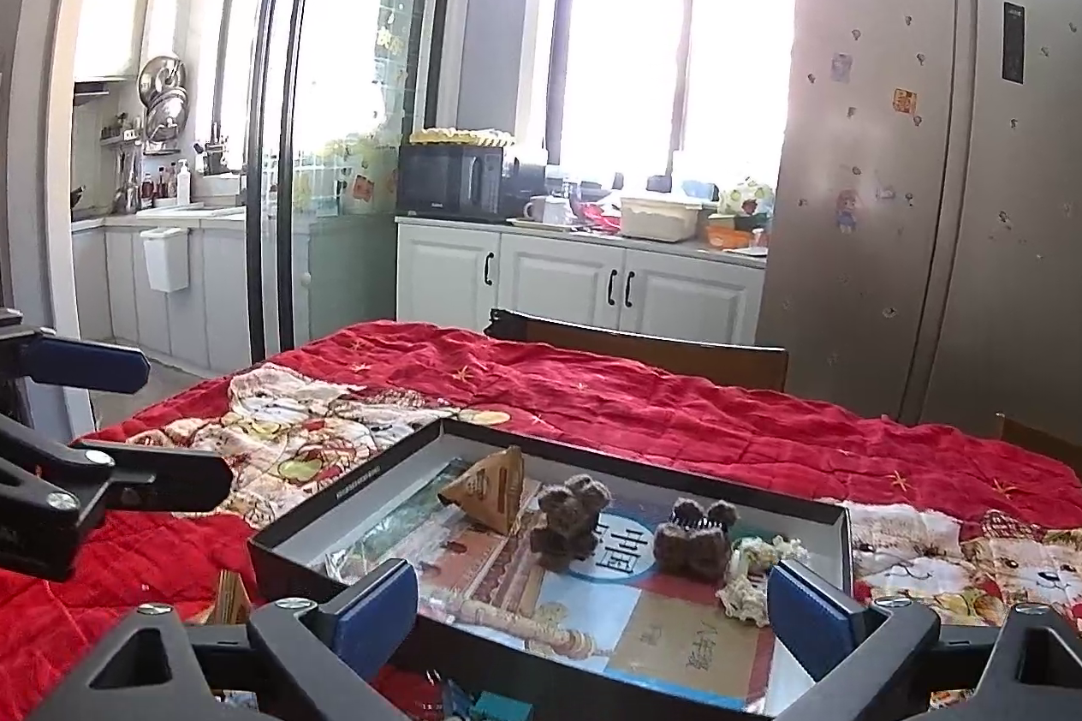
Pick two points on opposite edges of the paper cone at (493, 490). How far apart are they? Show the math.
Physical span ≈ 4.6 cm
Opposite edges: (472, 465), (516, 519)
Apparent span = √((516 − 472)² + (519 − 465)²) = 70 px
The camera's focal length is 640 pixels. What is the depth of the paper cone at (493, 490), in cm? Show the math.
Distance from the camera = focal length × physical span / apparent span = 640 × 4.6 / 70 = 42.1 cm
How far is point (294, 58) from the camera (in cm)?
163.4
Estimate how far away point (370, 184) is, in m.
2.242
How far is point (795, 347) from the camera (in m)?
1.493
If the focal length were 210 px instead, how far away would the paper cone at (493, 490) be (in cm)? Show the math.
Distance from the camera = focal length × physical span / apparent span = 210 × 4.6 / 70 = 13.8 cm
